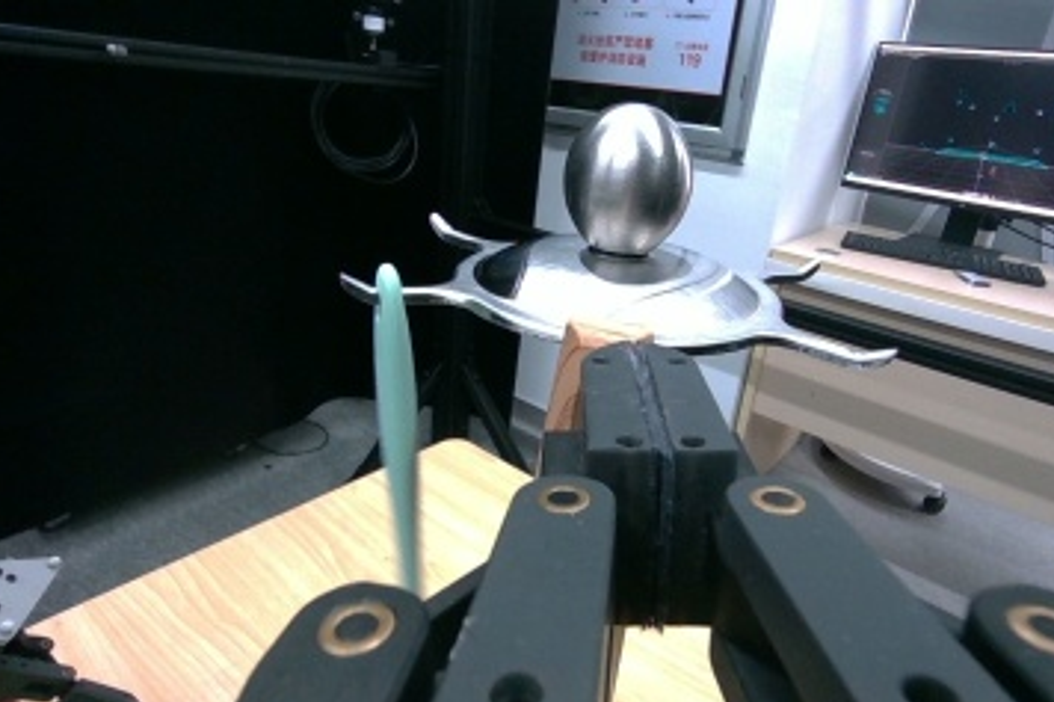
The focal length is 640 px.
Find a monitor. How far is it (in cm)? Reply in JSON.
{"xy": [1002, 131], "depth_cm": 144.3}
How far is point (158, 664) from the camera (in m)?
0.48
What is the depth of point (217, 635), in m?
0.51
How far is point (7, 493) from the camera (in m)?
1.22
